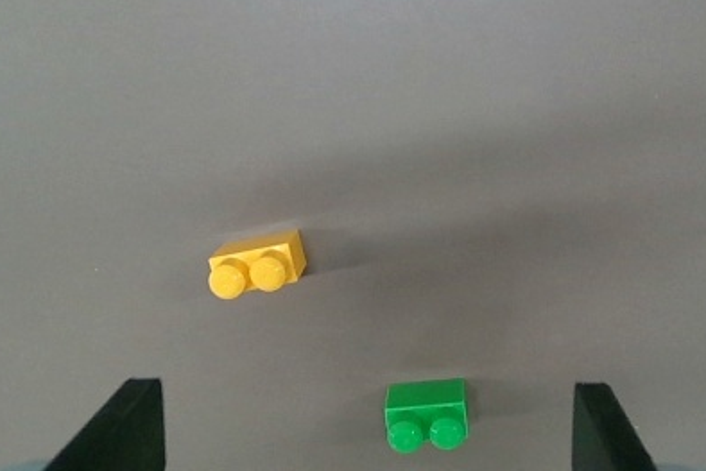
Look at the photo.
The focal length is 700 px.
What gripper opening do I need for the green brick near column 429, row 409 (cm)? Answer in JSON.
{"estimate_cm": 6.2}

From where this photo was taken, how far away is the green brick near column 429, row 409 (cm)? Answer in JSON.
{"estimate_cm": 53.4}

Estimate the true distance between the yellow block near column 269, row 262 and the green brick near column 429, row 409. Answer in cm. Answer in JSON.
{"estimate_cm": 17.0}

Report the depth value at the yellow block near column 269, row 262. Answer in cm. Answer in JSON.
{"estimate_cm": 50.0}

